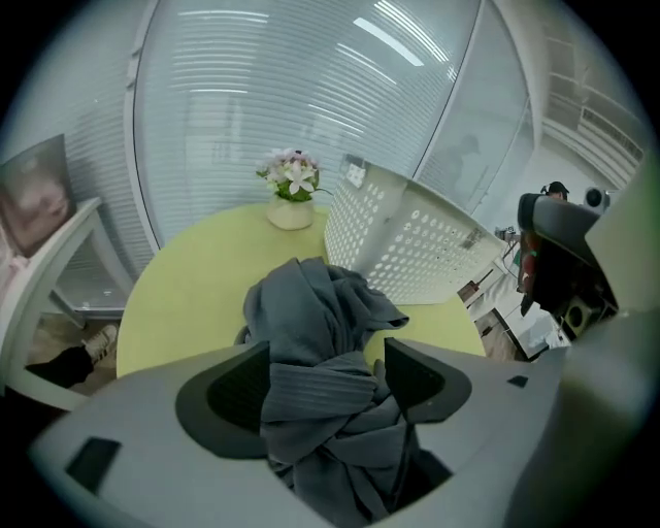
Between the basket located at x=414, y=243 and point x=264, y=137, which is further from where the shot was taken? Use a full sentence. Between point x=264, y=137 and the basket located at x=414, y=243, the object deeper in the scene is point x=264, y=137.
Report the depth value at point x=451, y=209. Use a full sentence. The z-distance from the camera to point x=451, y=209 is 14.7cm.
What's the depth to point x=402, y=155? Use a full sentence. Point x=402, y=155 appears at a camera distance of 57.8cm.
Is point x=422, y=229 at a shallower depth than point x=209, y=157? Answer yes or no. yes
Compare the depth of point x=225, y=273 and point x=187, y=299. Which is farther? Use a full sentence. Of point x=225, y=273 and point x=187, y=299, the one sitting further away is point x=225, y=273.
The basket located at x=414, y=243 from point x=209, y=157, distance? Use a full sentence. The distance of the basket located at x=414, y=243 from point x=209, y=157 is about 56.4cm.
